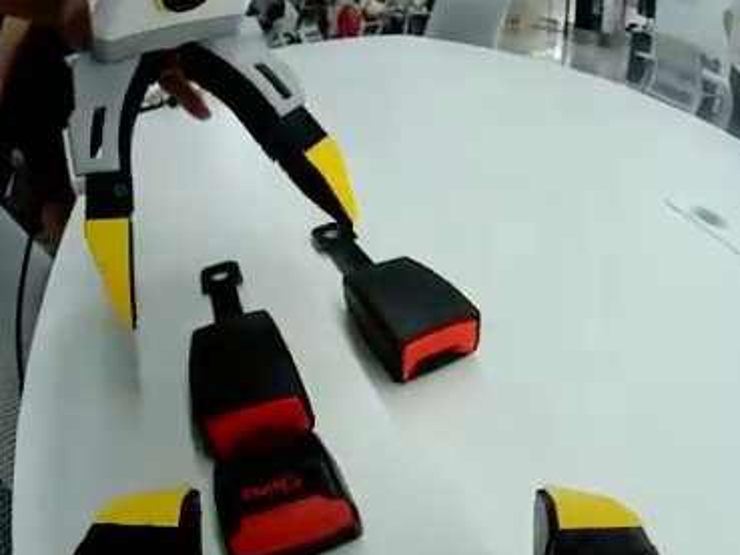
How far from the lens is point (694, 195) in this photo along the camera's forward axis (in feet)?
1.33

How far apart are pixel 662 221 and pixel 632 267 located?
0.12m

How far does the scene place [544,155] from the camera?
47.2 cm

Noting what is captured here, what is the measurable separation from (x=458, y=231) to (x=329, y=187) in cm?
15.1

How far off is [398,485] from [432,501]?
0.053ft

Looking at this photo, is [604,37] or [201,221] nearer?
[201,221]

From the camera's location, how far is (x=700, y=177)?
18.26 inches

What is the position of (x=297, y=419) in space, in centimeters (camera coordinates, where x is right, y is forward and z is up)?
(-2.9, 16.4, -5.8)

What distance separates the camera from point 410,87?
74.7 cm

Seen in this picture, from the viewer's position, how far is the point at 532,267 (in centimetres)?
28.4

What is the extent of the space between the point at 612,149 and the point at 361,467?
55.2 cm

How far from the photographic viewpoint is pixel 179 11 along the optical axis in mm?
145

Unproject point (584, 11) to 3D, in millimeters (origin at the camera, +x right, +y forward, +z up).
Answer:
(2967, 4441, 3721)

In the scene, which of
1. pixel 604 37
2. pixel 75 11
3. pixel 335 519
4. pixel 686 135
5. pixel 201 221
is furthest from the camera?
pixel 604 37

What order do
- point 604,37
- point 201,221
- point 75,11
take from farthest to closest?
point 604,37
point 201,221
point 75,11

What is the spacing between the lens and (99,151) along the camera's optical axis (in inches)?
6.28

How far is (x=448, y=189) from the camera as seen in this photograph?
38.7 cm

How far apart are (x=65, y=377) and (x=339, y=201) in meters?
0.20

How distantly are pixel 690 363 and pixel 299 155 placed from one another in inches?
10.11

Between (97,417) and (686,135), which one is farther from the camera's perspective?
(686,135)

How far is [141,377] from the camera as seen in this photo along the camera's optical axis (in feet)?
0.69

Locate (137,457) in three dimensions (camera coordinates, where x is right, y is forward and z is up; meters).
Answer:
(-0.112, 0.169, -0.086)

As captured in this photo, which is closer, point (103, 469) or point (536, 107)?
point (103, 469)
